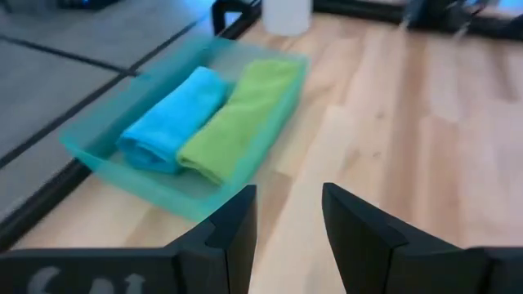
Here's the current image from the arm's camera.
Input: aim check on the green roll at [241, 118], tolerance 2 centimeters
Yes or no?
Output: No.
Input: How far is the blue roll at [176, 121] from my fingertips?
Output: It's 23.9 centimeters.
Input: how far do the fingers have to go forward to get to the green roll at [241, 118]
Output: 21.2 centimeters.
